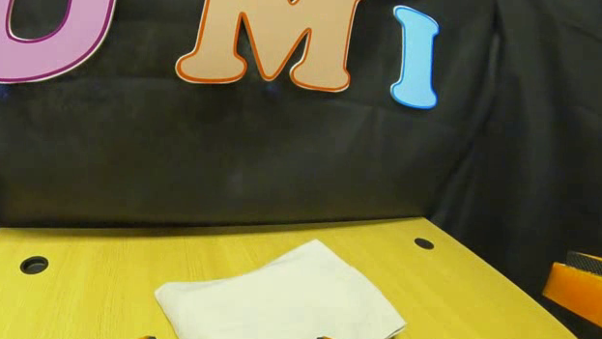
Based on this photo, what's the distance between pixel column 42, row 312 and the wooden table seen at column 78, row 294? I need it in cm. 6.9 cm
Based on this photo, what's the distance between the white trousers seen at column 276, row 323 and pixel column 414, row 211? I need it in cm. 53.4 cm
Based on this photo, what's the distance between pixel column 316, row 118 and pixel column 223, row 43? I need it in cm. 20.3 cm
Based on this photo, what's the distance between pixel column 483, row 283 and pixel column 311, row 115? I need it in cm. 55.8 cm
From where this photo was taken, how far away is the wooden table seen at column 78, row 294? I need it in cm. 32.5 cm
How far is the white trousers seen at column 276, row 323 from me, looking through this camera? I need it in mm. 330 mm
